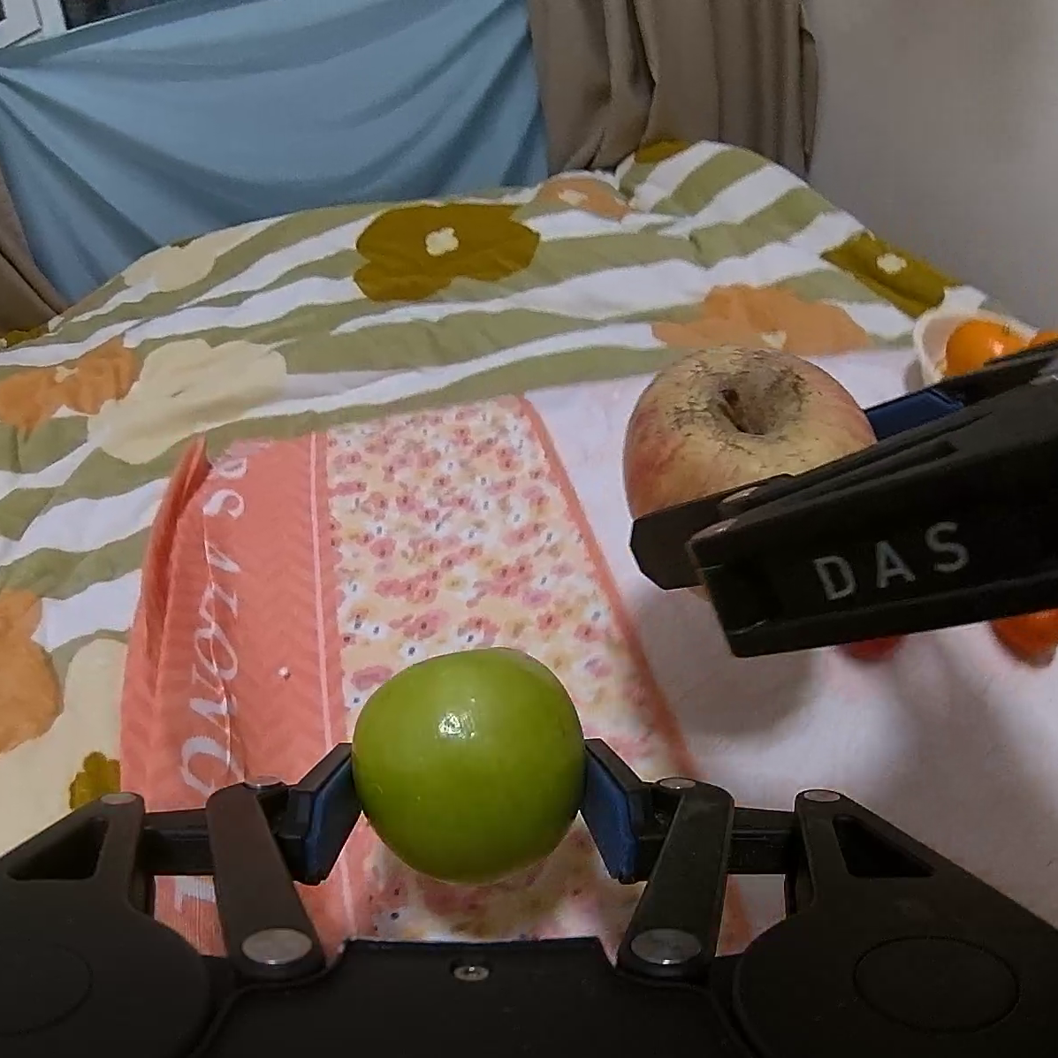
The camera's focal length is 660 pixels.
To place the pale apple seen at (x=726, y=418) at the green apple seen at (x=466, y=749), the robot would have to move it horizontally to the left in the image.
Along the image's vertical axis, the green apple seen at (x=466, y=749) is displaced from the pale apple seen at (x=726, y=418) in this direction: down.
